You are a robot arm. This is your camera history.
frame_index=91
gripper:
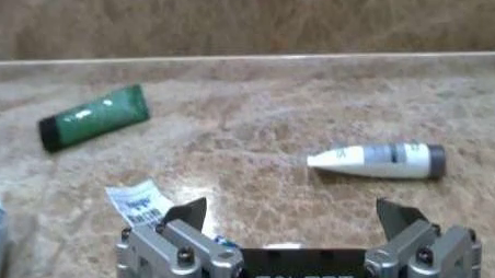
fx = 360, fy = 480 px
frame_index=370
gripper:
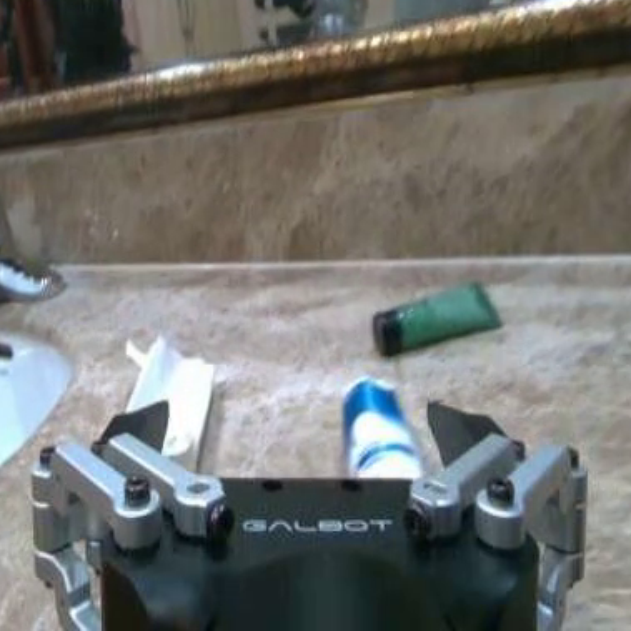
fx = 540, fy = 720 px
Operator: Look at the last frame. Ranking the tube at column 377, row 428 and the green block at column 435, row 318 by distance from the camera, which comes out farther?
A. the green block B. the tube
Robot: A
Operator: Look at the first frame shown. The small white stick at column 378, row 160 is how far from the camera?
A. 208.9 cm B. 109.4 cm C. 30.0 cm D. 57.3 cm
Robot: C
